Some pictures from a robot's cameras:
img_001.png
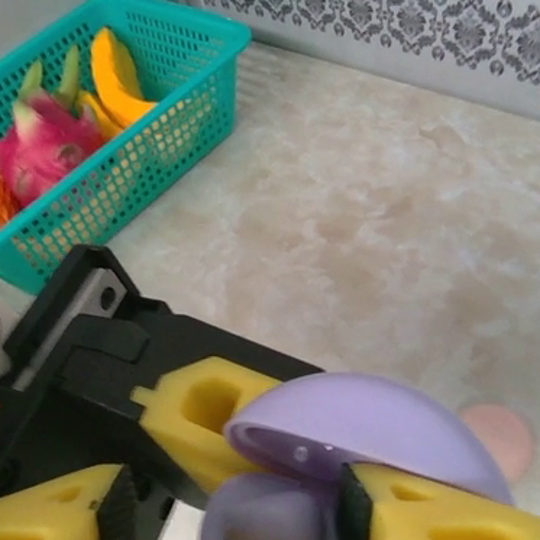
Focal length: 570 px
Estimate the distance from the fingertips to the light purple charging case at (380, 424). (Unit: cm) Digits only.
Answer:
2.6
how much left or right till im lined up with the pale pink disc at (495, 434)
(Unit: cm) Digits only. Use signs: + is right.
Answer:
+15.9
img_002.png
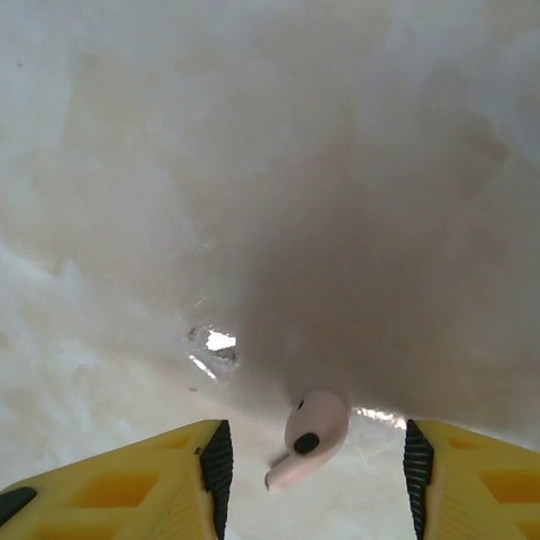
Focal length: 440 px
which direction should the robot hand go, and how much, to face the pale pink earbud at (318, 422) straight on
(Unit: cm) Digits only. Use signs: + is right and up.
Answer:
[+0.0, +0.3]
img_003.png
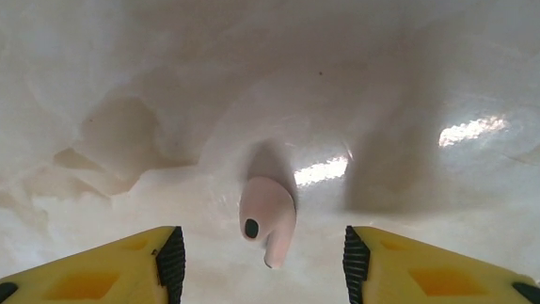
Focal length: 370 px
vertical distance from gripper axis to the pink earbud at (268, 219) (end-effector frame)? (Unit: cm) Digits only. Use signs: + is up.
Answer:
+0.8
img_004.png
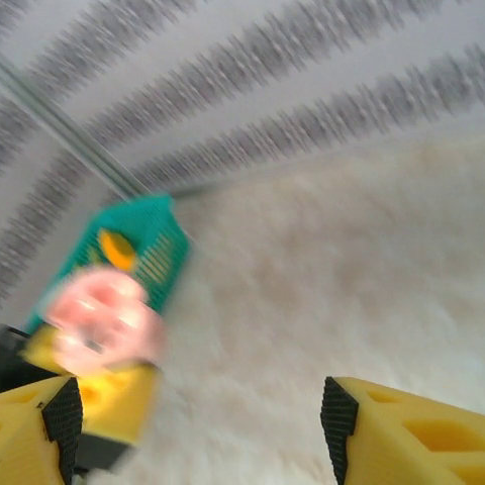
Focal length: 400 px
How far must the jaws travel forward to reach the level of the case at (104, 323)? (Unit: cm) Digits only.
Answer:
7.6
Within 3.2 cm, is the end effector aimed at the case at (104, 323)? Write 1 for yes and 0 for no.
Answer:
0
